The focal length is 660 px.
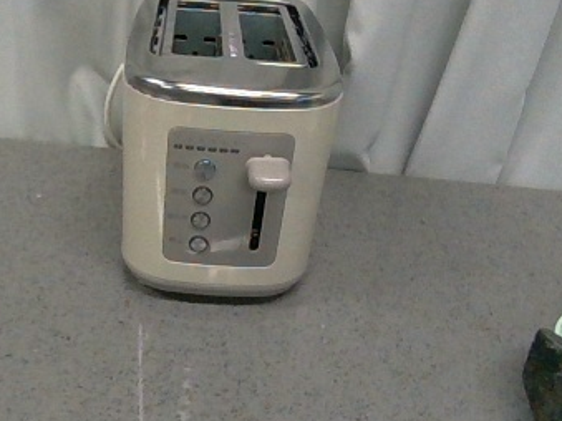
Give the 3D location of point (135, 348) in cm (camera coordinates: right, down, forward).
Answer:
(-10.5, 10.0, 46.5)

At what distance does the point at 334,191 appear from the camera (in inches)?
27.72

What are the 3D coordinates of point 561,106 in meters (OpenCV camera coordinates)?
(0.279, -0.104, 0.715)

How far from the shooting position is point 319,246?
613 millimetres

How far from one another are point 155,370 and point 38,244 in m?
0.179

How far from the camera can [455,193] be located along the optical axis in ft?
2.407

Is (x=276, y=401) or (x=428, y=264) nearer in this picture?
(x=276, y=401)

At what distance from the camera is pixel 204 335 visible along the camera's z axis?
1.604 feet

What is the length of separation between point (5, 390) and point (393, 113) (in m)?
0.474

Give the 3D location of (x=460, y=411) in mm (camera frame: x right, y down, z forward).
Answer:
(120, 137, 466)

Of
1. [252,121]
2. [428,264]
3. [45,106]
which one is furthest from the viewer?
[45,106]

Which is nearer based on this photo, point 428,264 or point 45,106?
point 428,264

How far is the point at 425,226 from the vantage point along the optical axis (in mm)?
670

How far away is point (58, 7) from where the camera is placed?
644mm

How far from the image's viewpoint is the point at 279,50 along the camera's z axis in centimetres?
53.3

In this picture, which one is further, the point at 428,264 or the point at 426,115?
the point at 426,115

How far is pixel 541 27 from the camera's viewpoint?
2.147 feet

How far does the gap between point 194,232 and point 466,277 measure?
264 millimetres

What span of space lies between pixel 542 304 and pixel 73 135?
500 millimetres

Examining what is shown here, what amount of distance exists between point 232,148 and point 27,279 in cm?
21.2

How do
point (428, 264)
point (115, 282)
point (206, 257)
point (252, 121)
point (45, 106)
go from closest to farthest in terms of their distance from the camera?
1. point (252, 121)
2. point (206, 257)
3. point (115, 282)
4. point (428, 264)
5. point (45, 106)

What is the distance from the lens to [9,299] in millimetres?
489

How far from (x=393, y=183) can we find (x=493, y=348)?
25.0 centimetres
